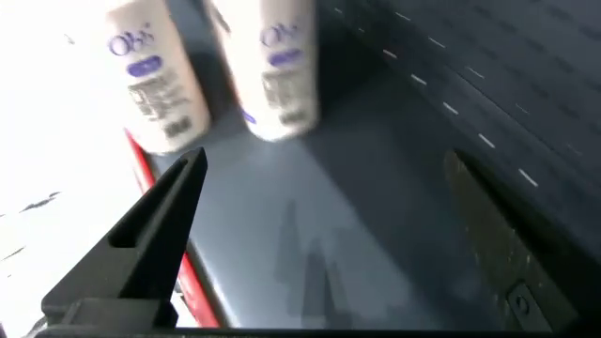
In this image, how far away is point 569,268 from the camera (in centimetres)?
7.2

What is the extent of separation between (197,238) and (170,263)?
0.189 metres

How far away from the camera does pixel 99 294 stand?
0.220 ft

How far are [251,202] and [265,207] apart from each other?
0.015m

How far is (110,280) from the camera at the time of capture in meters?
0.070

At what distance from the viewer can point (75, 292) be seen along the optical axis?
0.067 metres

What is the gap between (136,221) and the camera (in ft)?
0.286

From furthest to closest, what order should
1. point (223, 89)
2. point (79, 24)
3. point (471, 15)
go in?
point (223, 89) → point (471, 15) → point (79, 24)

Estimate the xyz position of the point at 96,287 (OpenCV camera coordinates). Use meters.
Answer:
(-0.045, 0.027, 0.068)

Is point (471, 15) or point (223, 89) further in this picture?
point (223, 89)

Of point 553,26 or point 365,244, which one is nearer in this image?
point 553,26

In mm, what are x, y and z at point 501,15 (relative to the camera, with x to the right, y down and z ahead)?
(148, -113, 223)

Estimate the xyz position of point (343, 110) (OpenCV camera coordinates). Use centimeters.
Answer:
(4.7, -6.3, 32.9)

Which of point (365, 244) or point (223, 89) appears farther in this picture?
point (223, 89)

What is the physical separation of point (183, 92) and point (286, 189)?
0.126 m

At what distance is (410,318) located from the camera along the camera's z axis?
0.788 feet

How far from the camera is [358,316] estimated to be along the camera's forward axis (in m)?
0.240

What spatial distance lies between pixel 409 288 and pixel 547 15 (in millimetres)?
217

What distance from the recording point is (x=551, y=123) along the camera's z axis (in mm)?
229

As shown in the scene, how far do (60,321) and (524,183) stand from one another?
1.085 feet

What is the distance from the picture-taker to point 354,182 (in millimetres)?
292

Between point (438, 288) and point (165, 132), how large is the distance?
0.275m

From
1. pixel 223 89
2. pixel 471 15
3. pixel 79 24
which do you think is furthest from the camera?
pixel 223 89
